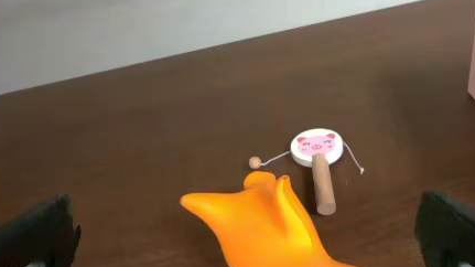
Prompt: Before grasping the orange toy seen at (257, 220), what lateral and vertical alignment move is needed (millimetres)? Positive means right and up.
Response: (+5, -103)

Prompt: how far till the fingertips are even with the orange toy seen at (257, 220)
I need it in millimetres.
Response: 93

